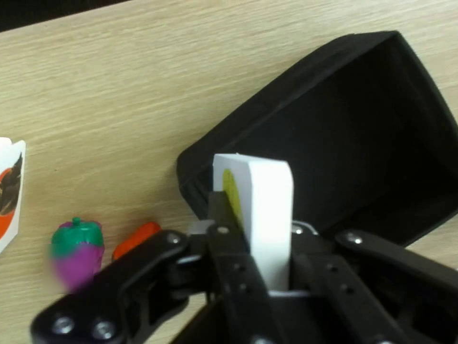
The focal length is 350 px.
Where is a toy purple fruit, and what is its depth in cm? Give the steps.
Pixel: (77, 240)
Opposite edges: (52, 257), (104, 249)
Apparent size = sqrt((104 - 52)^2 + (257 - 249)^2) = 53 px
Physical size: about 4.2 cm
Distance from the camera = focal length * physical size / apparent size = 350 * 4.2 / 53 = 27.7 cm
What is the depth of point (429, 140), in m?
0.253
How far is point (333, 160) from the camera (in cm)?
30.0
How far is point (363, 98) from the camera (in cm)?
28.2
